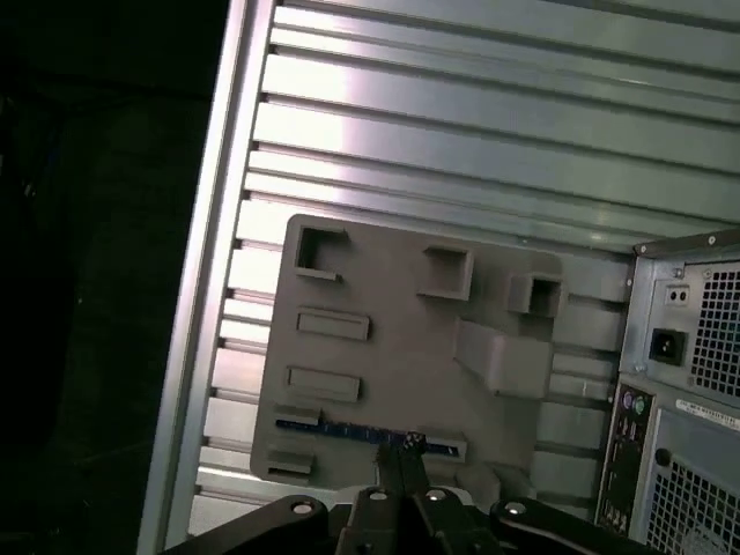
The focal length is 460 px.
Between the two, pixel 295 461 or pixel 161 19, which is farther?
pixel 161 19

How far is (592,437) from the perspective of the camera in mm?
361

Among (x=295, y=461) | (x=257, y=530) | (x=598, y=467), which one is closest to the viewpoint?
(x=257, y=530)

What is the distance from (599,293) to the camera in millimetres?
362

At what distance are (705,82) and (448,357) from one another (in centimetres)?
30.3

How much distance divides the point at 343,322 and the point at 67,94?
46.82 inches

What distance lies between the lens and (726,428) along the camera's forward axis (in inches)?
9.60

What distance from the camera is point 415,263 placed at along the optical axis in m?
0.356

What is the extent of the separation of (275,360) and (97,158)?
105.6 centimetres

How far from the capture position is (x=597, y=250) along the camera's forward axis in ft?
1.197

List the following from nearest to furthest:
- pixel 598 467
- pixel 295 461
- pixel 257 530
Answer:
pixel 257 530 < pixel 295 461 < pixel 598 467

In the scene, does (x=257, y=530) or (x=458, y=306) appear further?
(x=458, y=306)

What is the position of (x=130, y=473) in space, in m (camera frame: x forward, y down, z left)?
(1.130, 0.473, 0.593)

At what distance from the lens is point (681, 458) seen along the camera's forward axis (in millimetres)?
273

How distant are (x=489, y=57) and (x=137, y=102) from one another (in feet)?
3.466

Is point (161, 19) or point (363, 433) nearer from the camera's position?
point (363, 433)

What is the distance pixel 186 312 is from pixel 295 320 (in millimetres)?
91

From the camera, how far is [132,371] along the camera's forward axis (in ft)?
3.710

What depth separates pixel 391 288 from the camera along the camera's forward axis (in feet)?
1.167

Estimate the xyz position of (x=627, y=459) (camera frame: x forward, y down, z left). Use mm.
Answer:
(324, 126, -185)

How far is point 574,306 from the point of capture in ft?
1.189

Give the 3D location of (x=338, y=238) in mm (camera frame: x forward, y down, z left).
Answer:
(358, -35, 23)

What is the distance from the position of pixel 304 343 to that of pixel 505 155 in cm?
21.7
